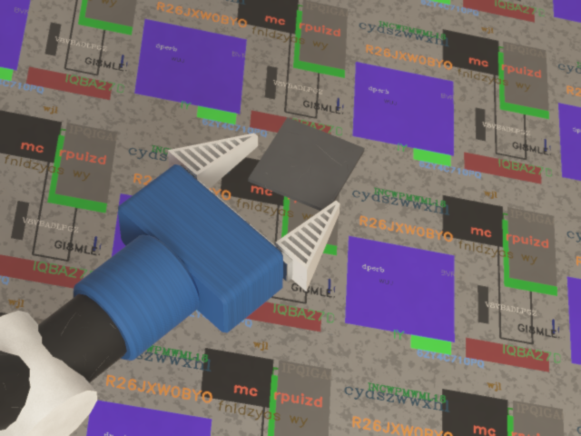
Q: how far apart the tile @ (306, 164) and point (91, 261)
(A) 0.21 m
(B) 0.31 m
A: (A) 0.21 m
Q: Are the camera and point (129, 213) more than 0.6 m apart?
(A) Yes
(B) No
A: (A) Yes
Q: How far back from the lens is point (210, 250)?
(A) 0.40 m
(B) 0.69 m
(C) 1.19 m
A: (C) 1.19 m
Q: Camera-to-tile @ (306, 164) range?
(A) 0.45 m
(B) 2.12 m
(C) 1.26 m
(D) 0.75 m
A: (C) 1.26 m
